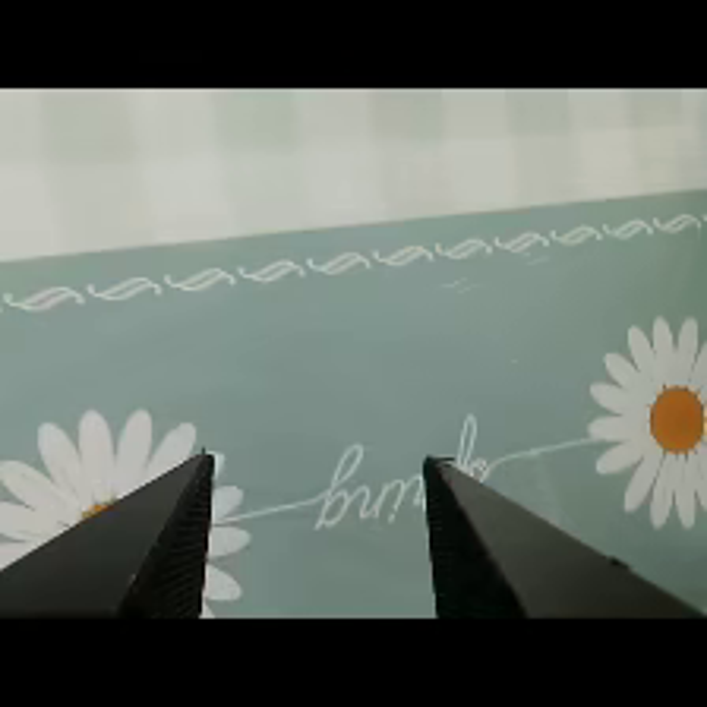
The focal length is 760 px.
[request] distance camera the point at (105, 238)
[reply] About 34.1 cm
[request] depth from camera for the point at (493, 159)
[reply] About 40.3 cm
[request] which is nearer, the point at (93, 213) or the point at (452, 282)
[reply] The point at (93, 213)
